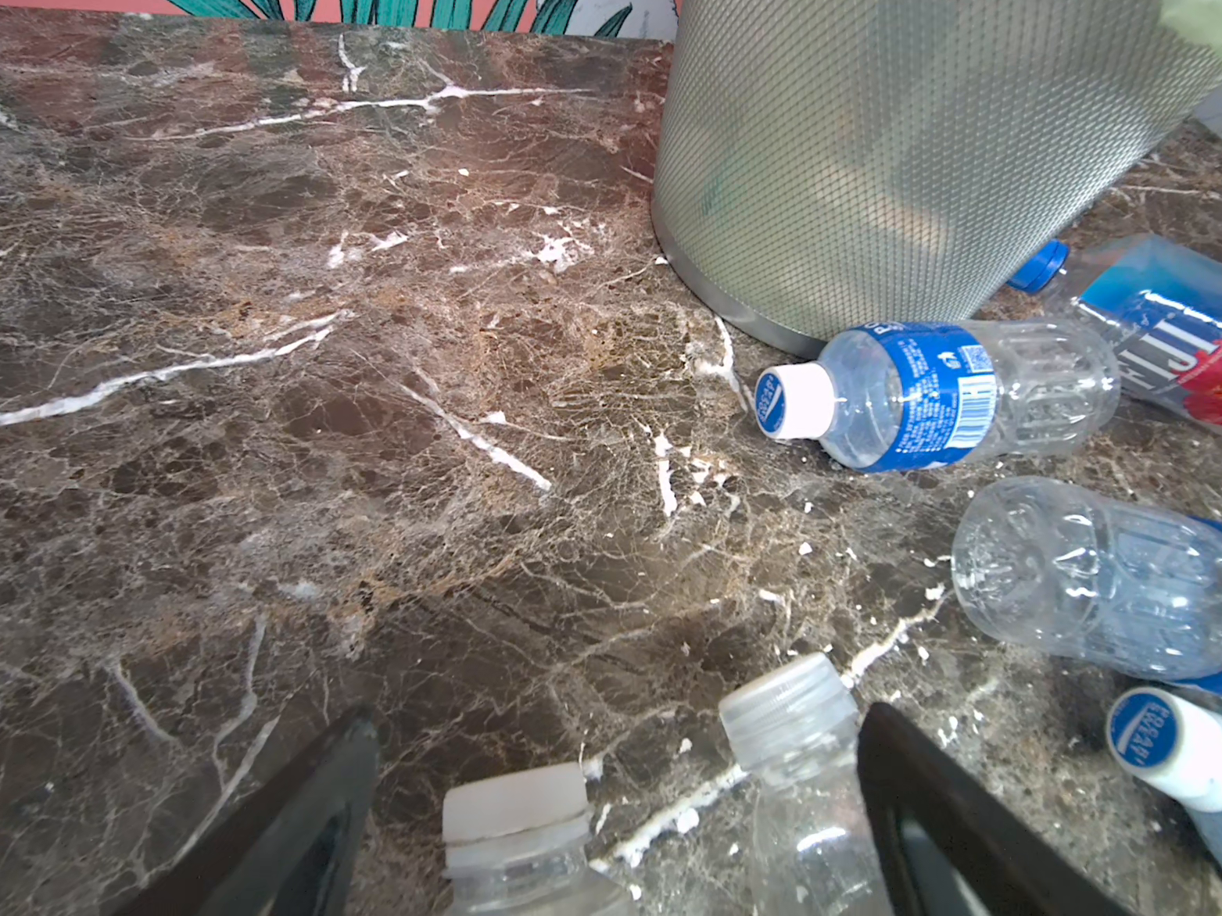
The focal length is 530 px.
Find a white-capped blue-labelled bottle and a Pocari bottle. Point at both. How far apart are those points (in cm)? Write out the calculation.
White-capped blue-labelled bottle: at (912, 396), depth ~ 21.3 cm
Pocari bottle: at (1162, 595), depth ~ 18.4 cm
Difference in the image plane ~ 9.8 cm
Depth difference = 21.3 - 18.4 = 2.9 cm
Distance = sqrt(difference in the image plane**2 + depth difference**2) = sqrt(9.8**2 + 2.9**2) = 10.2 cm
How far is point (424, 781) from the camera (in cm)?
17.5
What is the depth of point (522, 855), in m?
0.13
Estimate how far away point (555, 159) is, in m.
0.35
